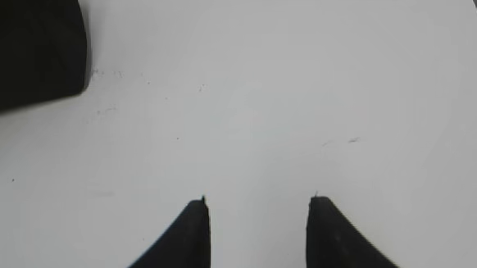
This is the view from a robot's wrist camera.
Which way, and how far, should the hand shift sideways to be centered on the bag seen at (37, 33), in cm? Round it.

I'd say 18 cm left.

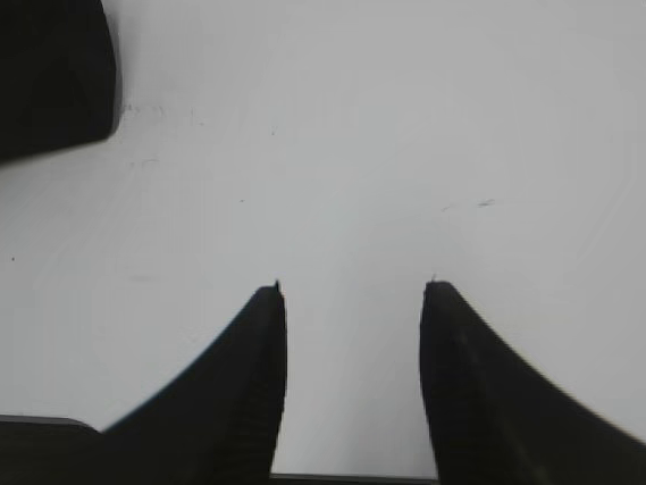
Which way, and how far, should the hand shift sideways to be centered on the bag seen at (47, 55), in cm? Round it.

I'd say 18 cm left.

